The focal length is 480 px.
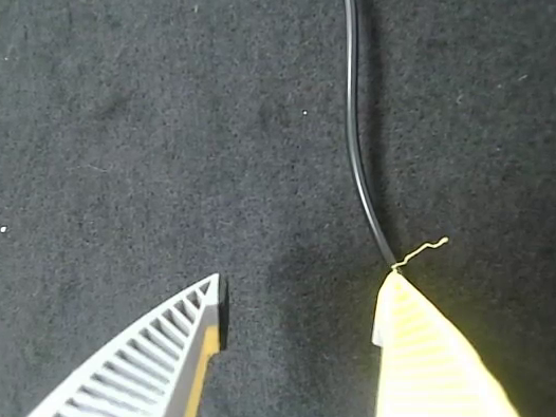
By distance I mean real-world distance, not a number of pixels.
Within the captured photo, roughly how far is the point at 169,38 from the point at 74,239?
7.7cm

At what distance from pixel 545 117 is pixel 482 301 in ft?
0.170

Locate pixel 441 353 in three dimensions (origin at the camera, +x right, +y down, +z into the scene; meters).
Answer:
(0.033, 0.029, 0.099)

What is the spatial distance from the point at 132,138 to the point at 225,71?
40 millimetres

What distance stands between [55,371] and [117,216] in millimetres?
58

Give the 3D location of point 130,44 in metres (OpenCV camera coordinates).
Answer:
(-0.052, -0.057, 0.166)

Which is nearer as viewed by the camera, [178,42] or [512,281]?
[512,281]

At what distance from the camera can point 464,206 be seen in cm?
13.7

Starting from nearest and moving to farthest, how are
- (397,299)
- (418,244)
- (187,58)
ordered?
(397,299), (418,244), (187,58)

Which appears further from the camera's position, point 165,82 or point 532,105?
point 165,82

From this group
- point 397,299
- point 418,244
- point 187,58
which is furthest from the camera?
point 187,58

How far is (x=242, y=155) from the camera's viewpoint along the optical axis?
153 mm

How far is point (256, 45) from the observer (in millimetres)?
155

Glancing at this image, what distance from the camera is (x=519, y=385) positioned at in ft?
0.427

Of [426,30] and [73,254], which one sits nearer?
[426,30]

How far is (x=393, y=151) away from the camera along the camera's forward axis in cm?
14.2

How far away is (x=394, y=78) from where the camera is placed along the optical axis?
0.144 metres

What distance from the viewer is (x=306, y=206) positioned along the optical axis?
14.7cm

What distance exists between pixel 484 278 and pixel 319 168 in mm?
55

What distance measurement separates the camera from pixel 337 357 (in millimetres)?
141

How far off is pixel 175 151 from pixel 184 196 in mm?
16

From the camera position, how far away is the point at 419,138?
0.462ft

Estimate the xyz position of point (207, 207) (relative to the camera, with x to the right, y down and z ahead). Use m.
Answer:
(-0.023, 0.000, 0.155)
